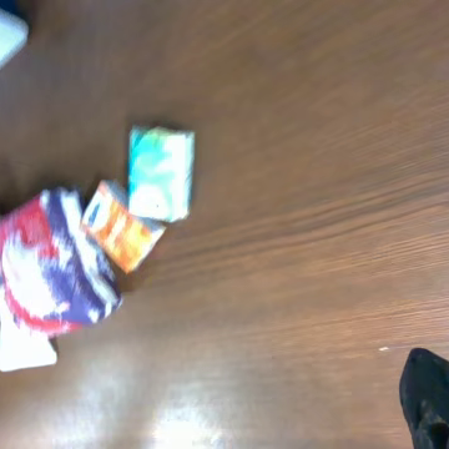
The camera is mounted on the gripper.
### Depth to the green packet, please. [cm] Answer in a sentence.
The green packet sits about 34.0 cm away.

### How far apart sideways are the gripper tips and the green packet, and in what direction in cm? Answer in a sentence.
My estimate is 2.4 cm to the left.

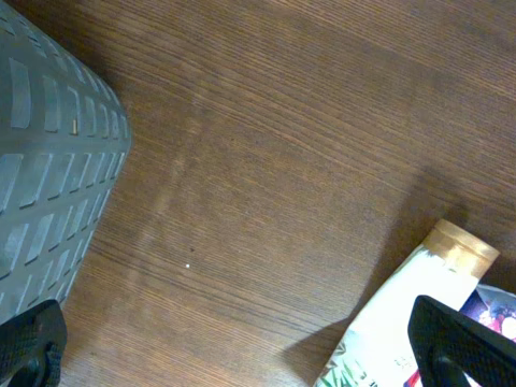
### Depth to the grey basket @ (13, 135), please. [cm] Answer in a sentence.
The grey basket sits about 12.5 cm away.

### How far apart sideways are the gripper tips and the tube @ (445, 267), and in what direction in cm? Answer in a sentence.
My estimate is 16.0 cm to the right.

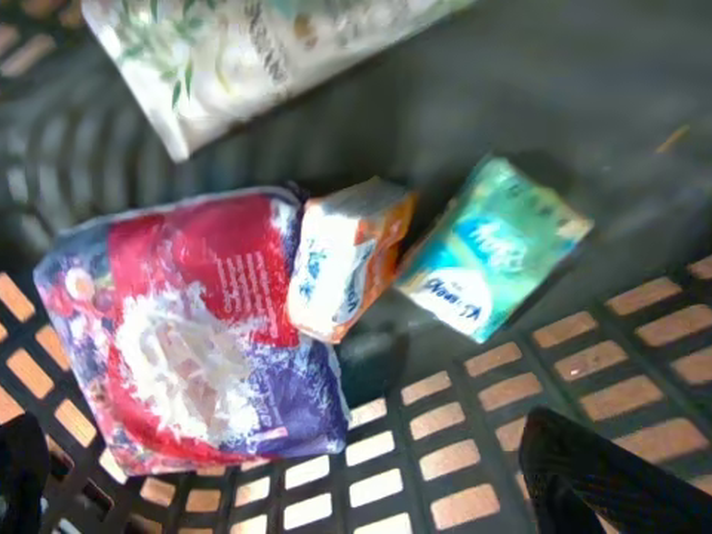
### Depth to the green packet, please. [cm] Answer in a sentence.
The green packet sits about 21.0 cm away.

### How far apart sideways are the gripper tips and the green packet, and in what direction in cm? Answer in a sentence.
My estimate is 8.8 cm to the right.

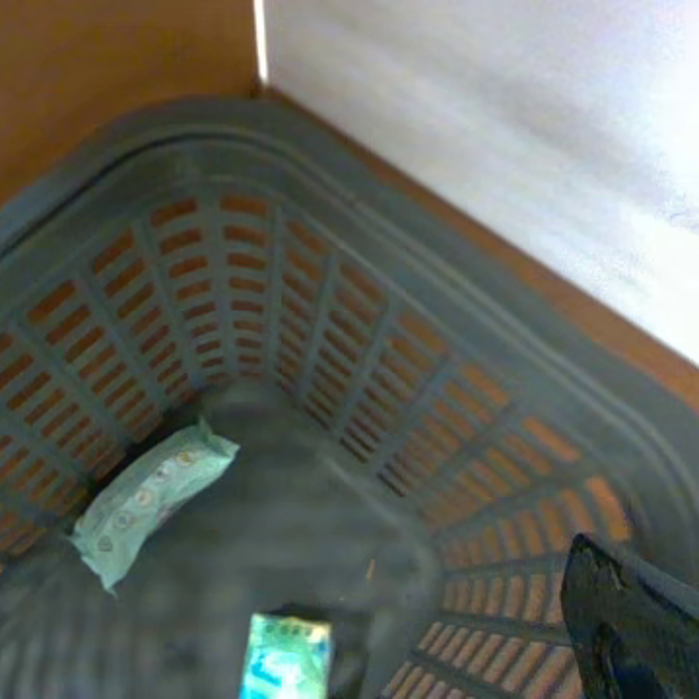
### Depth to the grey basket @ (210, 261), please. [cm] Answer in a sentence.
The grey basket sits about 33.8 cm away.

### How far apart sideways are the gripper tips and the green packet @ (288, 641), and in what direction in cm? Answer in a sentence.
My estimate is 0.3 cm to the right.

